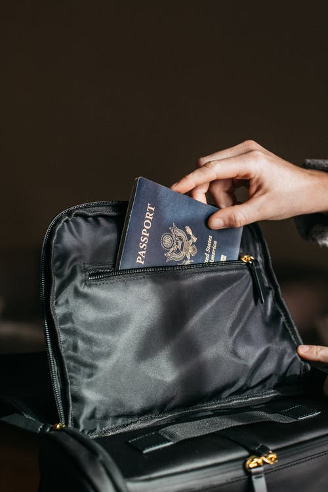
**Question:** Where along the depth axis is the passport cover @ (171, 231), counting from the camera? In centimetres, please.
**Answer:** 77.2

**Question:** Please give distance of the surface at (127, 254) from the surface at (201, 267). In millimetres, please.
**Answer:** 89

